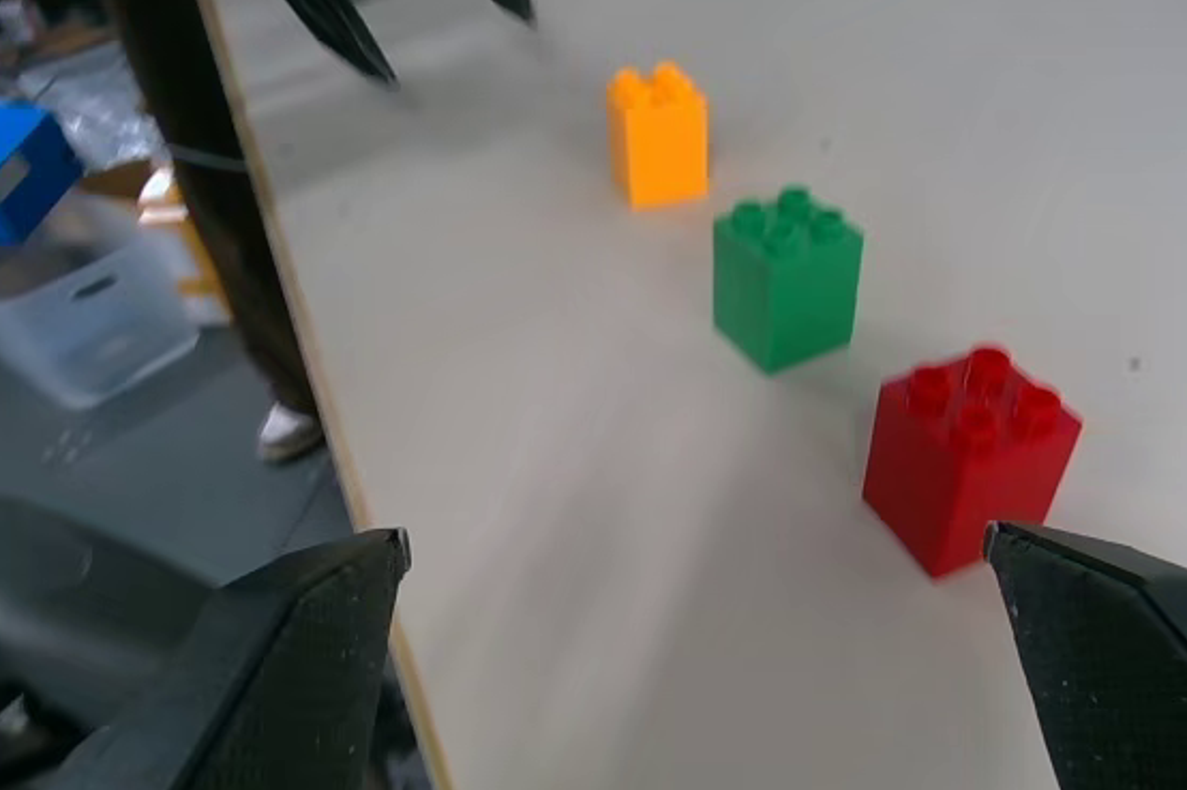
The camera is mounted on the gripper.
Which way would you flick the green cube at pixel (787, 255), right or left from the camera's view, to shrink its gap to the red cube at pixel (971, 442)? right
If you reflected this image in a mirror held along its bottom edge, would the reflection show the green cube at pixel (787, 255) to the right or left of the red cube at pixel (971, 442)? left
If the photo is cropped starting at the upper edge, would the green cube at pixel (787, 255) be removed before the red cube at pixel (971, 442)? yes
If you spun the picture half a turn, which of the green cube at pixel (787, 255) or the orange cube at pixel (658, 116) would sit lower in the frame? the orange cube
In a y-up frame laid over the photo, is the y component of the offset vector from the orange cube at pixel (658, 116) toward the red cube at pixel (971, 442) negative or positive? negative
